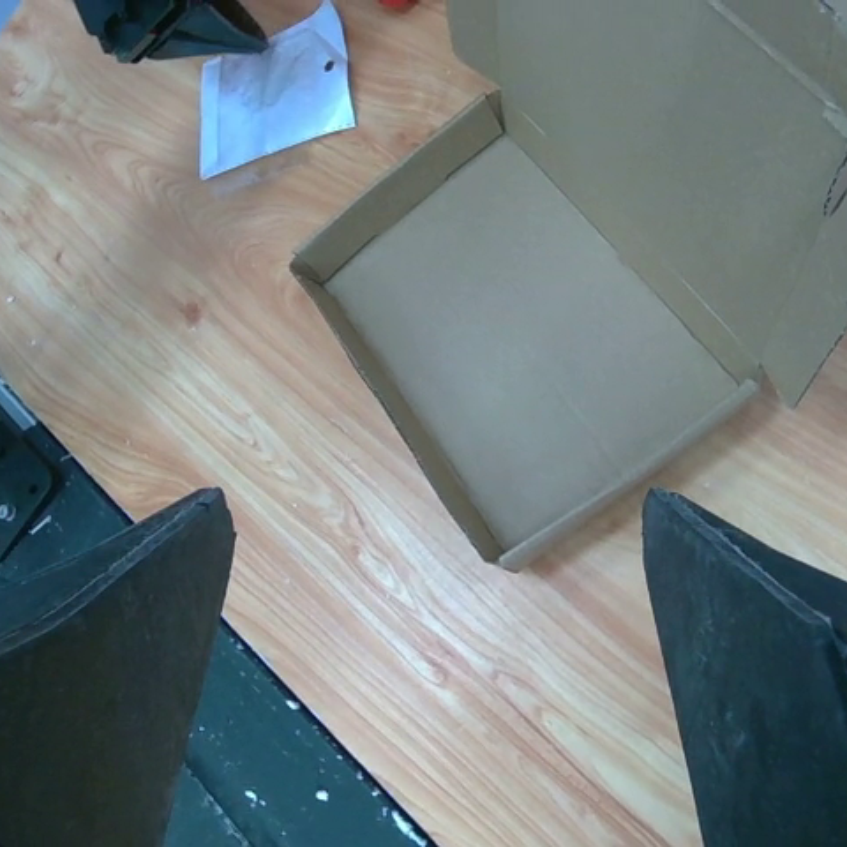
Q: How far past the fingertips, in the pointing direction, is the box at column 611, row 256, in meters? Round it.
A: 0.22 m
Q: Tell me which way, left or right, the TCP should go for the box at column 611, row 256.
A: right
